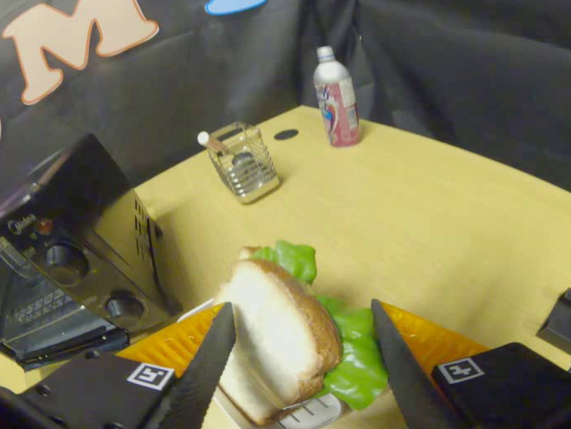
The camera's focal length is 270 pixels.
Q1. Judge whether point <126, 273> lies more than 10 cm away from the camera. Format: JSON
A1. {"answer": true}

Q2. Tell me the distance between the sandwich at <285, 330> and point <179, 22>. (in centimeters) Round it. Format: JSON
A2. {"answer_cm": 68}

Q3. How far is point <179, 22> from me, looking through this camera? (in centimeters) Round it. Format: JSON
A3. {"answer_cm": 43}

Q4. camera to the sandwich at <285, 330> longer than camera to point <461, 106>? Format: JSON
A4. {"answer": false}

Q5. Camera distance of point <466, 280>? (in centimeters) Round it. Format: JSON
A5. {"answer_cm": 20}

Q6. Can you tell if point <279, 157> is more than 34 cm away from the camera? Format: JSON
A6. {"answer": true}

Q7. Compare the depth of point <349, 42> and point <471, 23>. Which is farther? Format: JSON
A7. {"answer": "point <349, 42>"}

